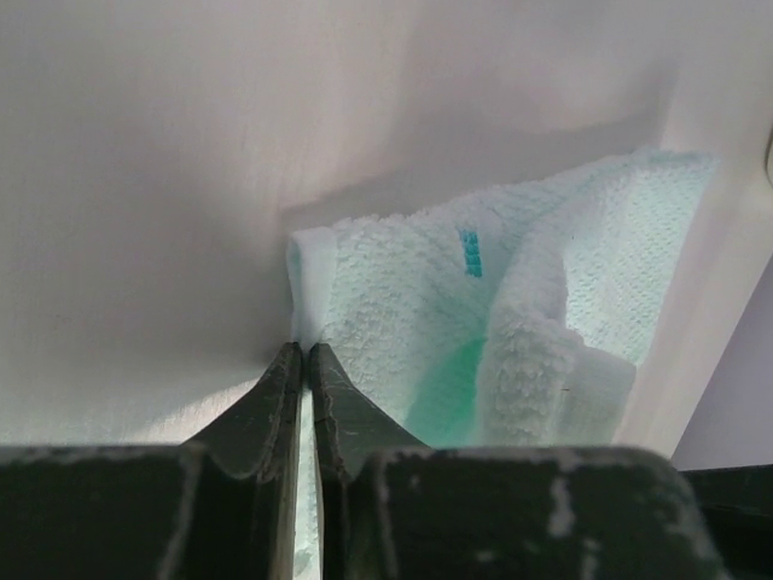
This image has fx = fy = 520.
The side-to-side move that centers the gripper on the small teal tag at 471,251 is 2.1 inches right.
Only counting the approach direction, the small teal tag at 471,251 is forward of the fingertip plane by 1.4 inches.
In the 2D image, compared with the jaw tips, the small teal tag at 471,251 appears higher.
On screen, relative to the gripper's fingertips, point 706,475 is lower.
